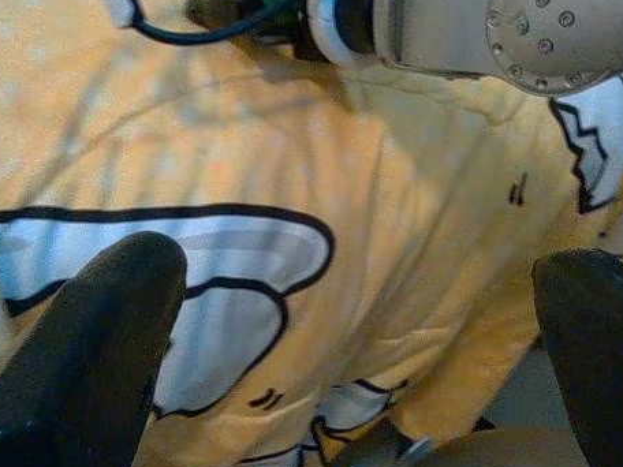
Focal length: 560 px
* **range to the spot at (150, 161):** 24.9 centimetres
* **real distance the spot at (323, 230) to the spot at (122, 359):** 21.5 centimetres
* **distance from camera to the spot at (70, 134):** 23.9 centimetres
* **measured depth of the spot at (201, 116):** 26.1 centimetres
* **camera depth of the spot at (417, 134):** 30.3 centimetres
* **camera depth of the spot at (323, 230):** 28.7 centimetres
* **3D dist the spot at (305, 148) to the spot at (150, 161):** 7.5 centimetres
